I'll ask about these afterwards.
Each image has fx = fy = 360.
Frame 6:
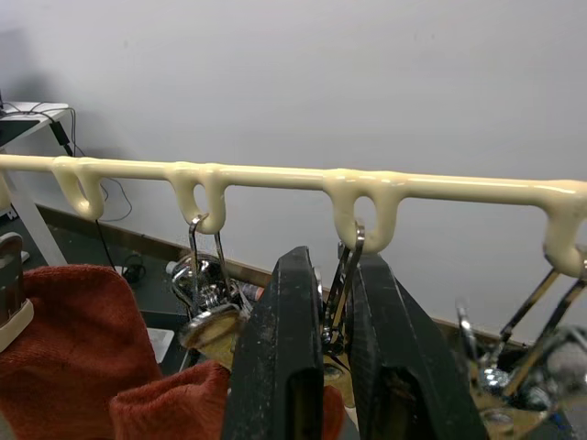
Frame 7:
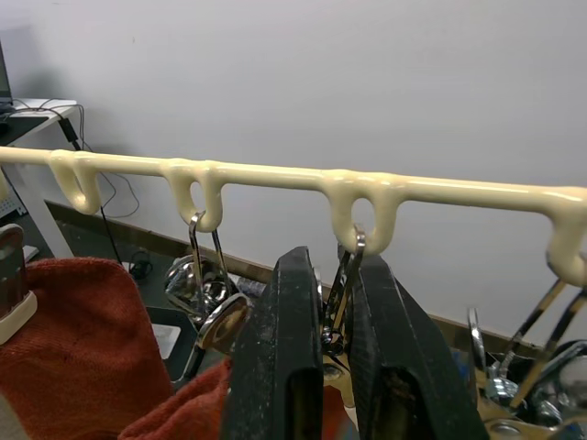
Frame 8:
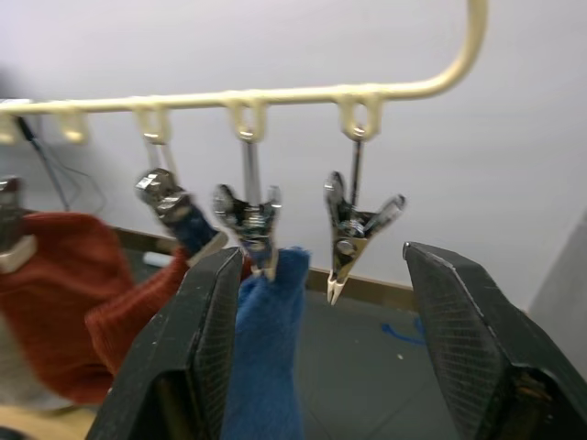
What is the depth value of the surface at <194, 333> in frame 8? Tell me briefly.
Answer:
Estimated at 6.4 cm.
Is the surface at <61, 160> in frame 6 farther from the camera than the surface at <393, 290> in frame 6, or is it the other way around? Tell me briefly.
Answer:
The surface at <61, 160> in frame 6, by depth.
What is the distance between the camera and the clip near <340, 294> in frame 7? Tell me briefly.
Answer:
It's 8.3 cm away.
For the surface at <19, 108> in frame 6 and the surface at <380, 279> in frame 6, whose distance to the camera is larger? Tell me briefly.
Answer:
The surface at <19, 108> in frame 6 is the more distant one.
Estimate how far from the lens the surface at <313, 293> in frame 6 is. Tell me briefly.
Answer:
Roughly 7.3 cm from the viewpoint.
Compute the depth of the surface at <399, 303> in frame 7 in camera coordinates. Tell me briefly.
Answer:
It's 7.2 cm away.
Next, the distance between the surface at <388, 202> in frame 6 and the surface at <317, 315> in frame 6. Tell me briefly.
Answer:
They're about 2.9 cm apart.
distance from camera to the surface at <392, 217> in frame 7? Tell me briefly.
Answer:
Roughly 7.7 cm from the viewpoint.
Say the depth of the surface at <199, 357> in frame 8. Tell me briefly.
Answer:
Roughly 6.3 cm.
